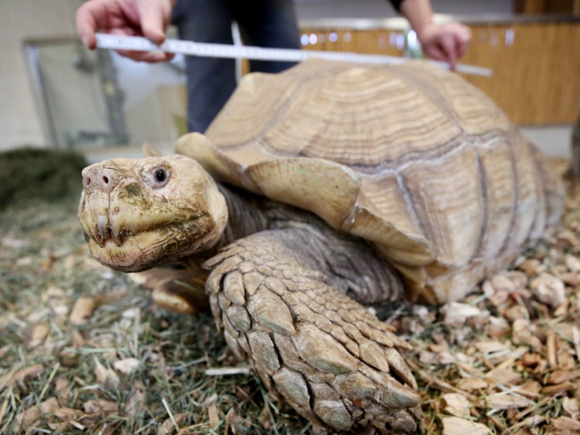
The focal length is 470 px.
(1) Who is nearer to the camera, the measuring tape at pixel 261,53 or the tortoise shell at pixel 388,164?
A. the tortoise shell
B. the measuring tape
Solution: A
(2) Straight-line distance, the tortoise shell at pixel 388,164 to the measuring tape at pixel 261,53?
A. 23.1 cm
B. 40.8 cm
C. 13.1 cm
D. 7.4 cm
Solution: B
